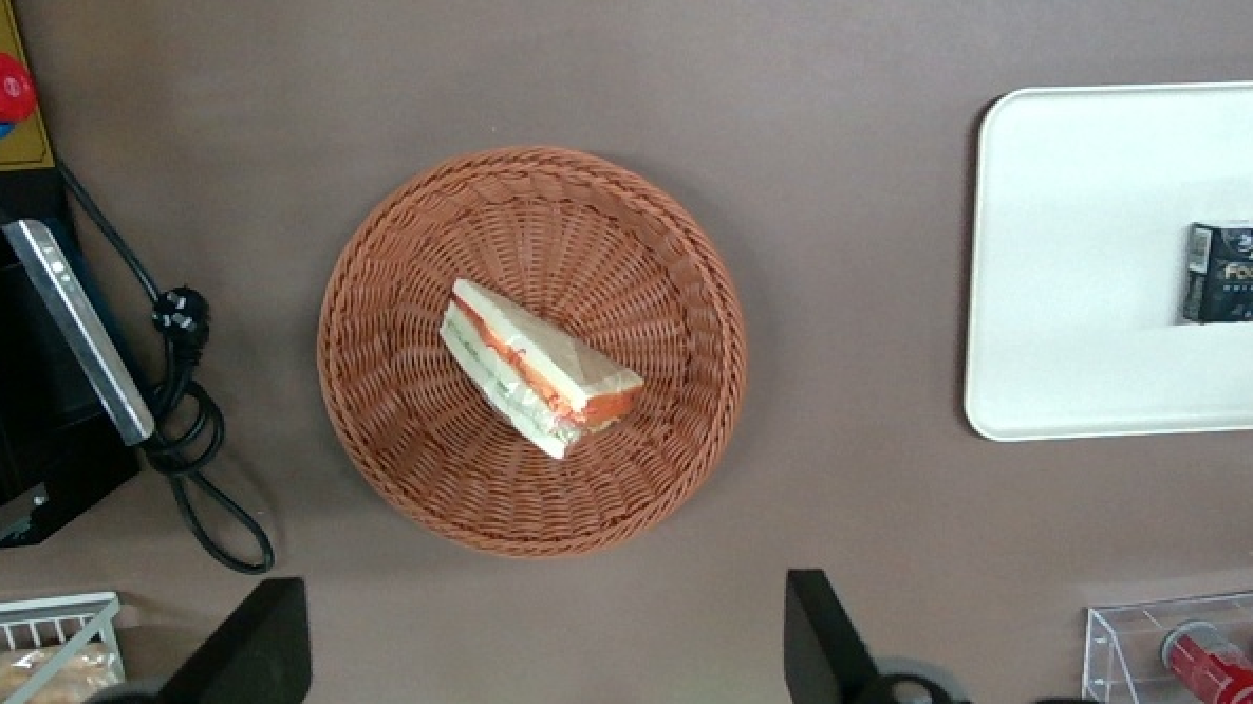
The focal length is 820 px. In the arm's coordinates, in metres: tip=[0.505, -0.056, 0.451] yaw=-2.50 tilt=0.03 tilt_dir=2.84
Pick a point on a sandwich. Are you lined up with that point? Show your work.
Sandwich: pixel (548, 381)
Spot straight below the gripper: (623, 272)
Offset right in the picture ≈ -0.046 m
Offset up in the picture ≈ -0.054 m
Picture right, in the arm's axes = (cos(yaw), sin(yaw)) = (cos(-2.50), sin(-2.50)) = (-0.801, -0.598)
Picture up, in the arm's axes = (-sin(yaw), cos(yaw)) = (0.598, -0.801)
Move = offset right * picture right + offset up * picture up = -0.046 * (-0.801, -0.598) + (-0.054) * (0.598, -0.801) = (0.005, 0.071) m
Target = tip + move = (0.505, -0.056) + (0.005, 0.071) = (0.510, 0.015) m
Length of the move = sqrt(0.005^2 + 0.071^2) = 0.071 m
Lined up (within 0.02 m)? 0.071 >= 0.02, so no
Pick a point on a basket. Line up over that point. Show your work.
Basket: pixel (552, 227)
Spot straight below the gripper: (623, 272)
Offset right in the picture ≈ -0.049 m
Offset up in the picture ≈ 0.033 m
Picture right, in the arm's axes = (cos(yaw), sin(yaw)) = (cos(-2.50), sin(-2.50)) = (-0.801, -0.598)
Picture up, in the arm's axes = (-sin(yaw), cos(yaw)) = (0.598, -0.801)
Move = offset right * picture right + offset up * picture up = -0.049 * (-0.801, -0.598) + 0.033 * (0.598, -0.801) = (0.059, 0.003) m
Target = tip + move = (0.505, -0.056) + (0.059, 0.003) = (0.564, -0.053) m
Length of the move = sqrt(0.059^2 + 0.003^2) = 0.059 m
Lined up before moving (within 0.02 m)? 0.059 >= 0.02, so no
